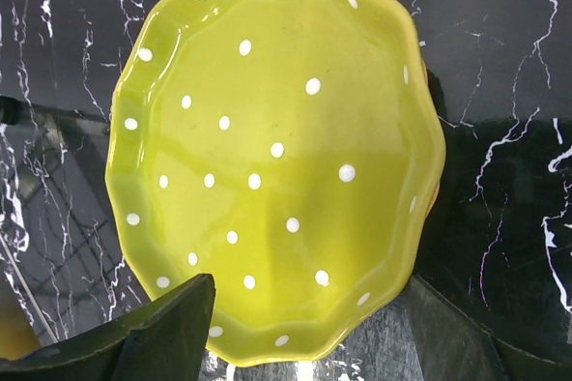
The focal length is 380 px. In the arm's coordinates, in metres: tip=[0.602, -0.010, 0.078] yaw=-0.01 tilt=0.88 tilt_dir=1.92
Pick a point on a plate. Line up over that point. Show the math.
Plate: pixel (275, 161)
Going straight down, the gripper lands at: (333, 271)
Offset right in the image ≈ -0.030 m
Offset up in the image ≈ 0.053 m
Image right, in the arm's axes = (cos(yaw), sin(yaw)) = (cos(-0.01), sin(-0.01)) = (1.000, -0.010)
Image up, in the arm's axes = (-sin(yaw), cos(yaw)) = (0.010, 1.000)
Move = offset right * image right + offset up * image up = -0.030 * (1.000, -0.010) + 0.053 * (0.010, 1.000) = (-0.029, 0.053) m
New position = tip + move = (0.602, -0.010) + (-0.029, 0.053) = (0.573, 0.043) m
Distance to move = sqrt((-0.029)^2 + 0.053^2) = 0.060 m
Lined up already (within 0.02 m)? 0.060 >= 0.02, so no
